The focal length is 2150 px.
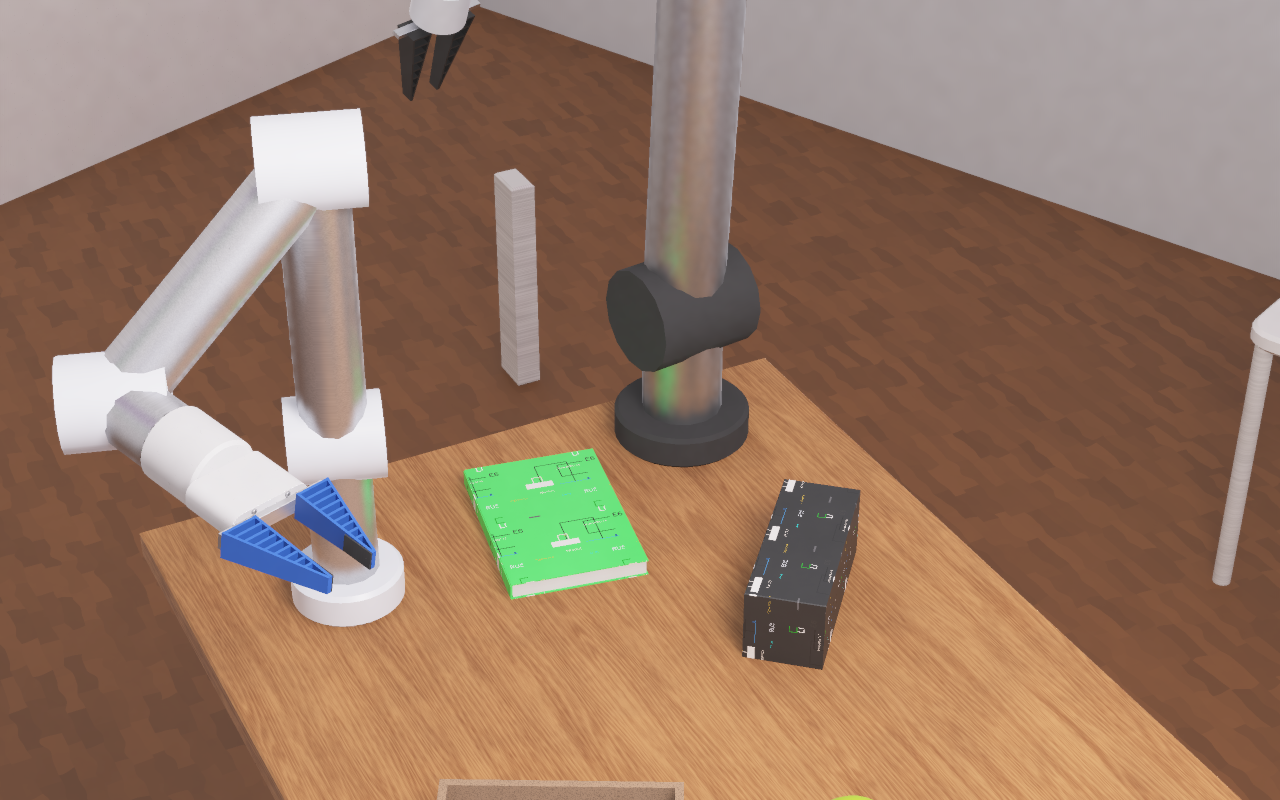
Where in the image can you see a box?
[801,574]

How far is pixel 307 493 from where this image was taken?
1.665 metres

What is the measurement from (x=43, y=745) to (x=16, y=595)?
0.364m

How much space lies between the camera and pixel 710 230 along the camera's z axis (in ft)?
6.818

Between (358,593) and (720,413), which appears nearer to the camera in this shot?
(358,593)

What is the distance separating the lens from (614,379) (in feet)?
12.645

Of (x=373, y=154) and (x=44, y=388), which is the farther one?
(x=373, y=154)

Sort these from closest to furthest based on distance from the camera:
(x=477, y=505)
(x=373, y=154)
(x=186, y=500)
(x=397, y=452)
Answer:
1. (x=186, y=500)
2. (x=477, y=505)
3. (x=397, y=452)
4. (x=373, y=154)

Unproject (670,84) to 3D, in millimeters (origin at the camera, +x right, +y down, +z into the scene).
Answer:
(28, -292, 1988)

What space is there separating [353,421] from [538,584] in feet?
0.845

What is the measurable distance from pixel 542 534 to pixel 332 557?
219mm

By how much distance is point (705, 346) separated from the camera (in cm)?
214.7

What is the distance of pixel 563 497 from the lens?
6.972ft

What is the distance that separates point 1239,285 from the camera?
13.583ft

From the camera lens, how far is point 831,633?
1962mm

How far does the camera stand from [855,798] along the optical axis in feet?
5.543

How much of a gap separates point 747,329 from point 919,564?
0.300 metres

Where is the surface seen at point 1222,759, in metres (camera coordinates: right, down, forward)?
(0.819, 0.505, 3.016)
